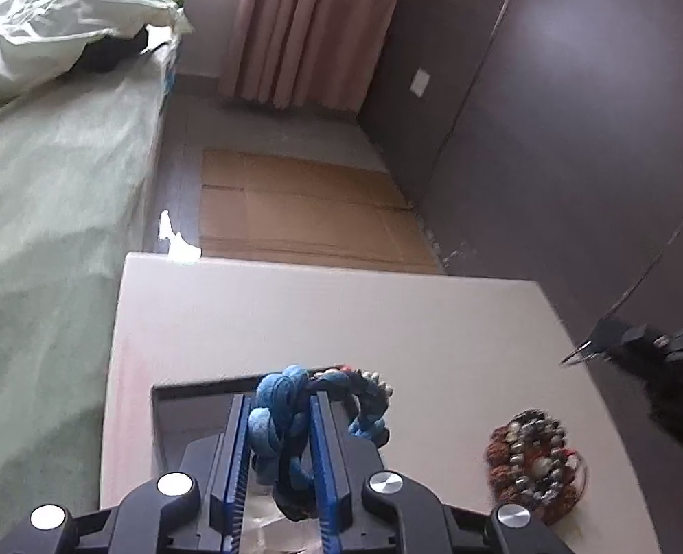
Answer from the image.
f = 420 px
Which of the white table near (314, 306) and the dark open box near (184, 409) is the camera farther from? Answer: The white table
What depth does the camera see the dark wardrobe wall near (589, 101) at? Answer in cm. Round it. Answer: 74 cm
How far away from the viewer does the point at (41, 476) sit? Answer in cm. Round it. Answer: 17 cm
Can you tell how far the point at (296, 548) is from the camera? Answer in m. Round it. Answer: 0.18 m
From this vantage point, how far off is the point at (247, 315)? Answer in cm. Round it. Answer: 31 cm
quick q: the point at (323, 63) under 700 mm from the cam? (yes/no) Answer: No
